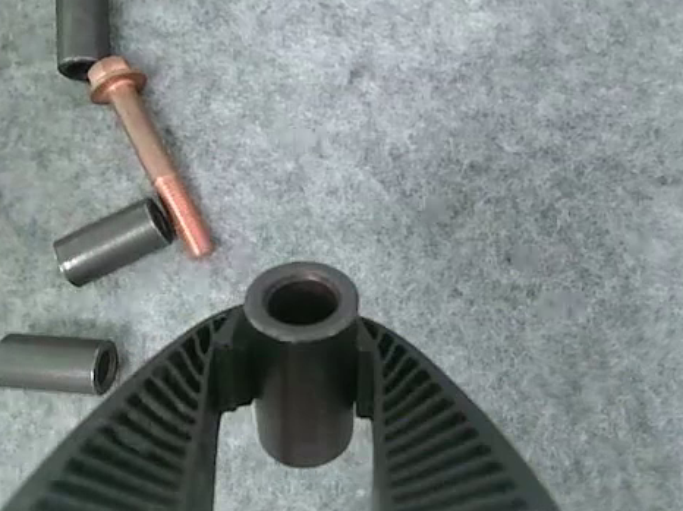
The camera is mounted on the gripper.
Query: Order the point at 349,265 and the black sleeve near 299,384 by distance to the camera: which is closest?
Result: the black sleeve near 299,384
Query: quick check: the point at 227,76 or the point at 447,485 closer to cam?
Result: the point at 447,485
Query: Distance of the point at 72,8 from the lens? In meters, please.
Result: 0.227 meters
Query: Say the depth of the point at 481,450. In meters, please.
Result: 0.095 meters
